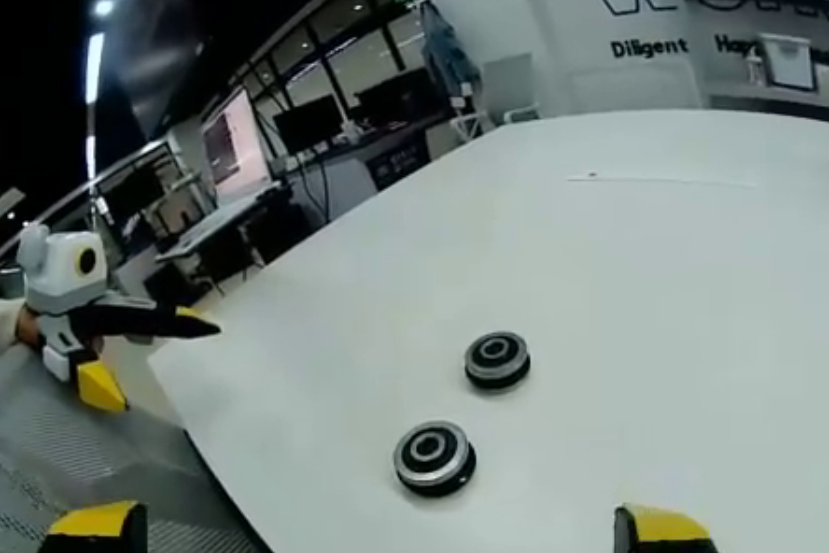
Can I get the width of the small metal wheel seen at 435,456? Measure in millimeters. 40 mm
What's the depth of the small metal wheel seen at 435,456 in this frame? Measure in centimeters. 19.5 cm
